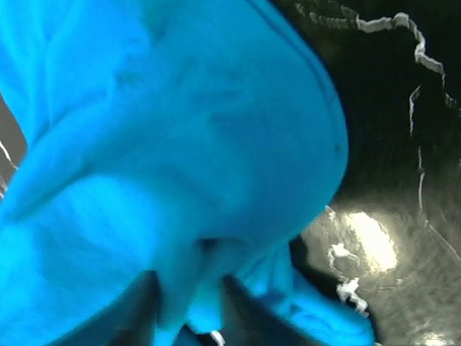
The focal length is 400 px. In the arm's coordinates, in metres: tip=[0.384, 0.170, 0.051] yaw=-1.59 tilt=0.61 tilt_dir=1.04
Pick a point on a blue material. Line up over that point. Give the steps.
Blue material: at (179, 117)
Going straight down, the gripper lands at: (186, 282)
Gap right in the image ≈ -0.012 m
Gap up in the image ≈ 0.056 m
Image right, in the arm's axes = (cos(yaw), sin(yaw)) = (cos(-1.59), sin(-1.59)) = (-0.019, -1.000)
Image up, in the arm's axes = (-sin(yaw), cos(yaw)) = (1.000, -0.019)
Move = gap right × image right + gap up × image up = -0.012 × (-0.019, -1.000) + 0.056 × (1.000, -0.019) = (0.056, 0.011) m
Goal = tip + move = (0.384, 0.170) + (0.056, 0.011) = (0.440, 0.181) m
Length of the move = √(0.056² + 0.011²) = 0.057 m
Lined up to begin with (within 0.02 m)? 0.057 ≥ 0.02, so no
